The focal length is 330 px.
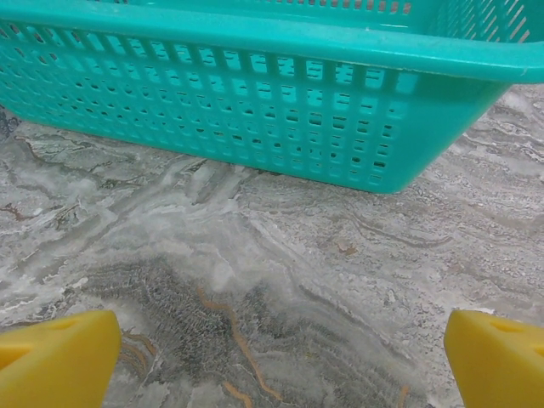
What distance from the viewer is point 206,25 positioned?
4.20 inches

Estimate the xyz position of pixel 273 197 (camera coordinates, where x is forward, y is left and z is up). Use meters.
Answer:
(0.195, 0.002, 0.004)

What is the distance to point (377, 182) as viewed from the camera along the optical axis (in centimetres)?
17.8

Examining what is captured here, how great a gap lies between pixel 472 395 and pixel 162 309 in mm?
128

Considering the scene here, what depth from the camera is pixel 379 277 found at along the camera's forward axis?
0.163 m

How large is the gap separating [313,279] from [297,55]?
4.06 inches

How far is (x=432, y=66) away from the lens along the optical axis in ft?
0.300

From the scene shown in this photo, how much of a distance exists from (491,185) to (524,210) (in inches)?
0.83

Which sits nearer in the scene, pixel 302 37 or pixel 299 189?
pixel 302 37

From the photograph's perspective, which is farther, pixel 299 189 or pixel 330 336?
pixel 299 189

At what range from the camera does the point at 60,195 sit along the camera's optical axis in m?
0.204

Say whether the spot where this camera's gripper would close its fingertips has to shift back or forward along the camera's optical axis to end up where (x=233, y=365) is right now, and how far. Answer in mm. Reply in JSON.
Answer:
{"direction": "forward", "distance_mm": 49}

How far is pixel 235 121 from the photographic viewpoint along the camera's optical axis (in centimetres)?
16.2

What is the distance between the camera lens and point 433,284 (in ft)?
0.522

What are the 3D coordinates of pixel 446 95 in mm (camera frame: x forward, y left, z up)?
(110, -57, 36)

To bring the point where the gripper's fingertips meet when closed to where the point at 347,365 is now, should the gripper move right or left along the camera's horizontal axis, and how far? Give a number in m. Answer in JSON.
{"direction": "right", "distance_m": 0.029}

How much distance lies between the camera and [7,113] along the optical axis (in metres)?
0.257

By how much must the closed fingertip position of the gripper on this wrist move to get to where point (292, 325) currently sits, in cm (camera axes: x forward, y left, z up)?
(5.8, -0.6, -2.0)

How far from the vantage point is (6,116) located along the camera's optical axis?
255 mm

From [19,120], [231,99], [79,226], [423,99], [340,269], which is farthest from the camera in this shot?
[19,120]

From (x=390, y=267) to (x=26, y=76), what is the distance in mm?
215

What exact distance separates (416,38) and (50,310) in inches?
7.51

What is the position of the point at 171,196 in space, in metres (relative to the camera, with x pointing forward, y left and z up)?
(0.199, 0.063, 0.005)

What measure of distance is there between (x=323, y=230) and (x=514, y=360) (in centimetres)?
11.6

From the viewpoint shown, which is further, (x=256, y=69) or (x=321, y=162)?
(x=321, y=162)

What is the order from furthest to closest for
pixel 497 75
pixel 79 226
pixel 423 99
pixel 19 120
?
pixel 19 120, pixel 79 226, pixel 423 99, pixel 497 75

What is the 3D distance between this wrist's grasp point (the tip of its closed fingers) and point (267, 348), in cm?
6.0
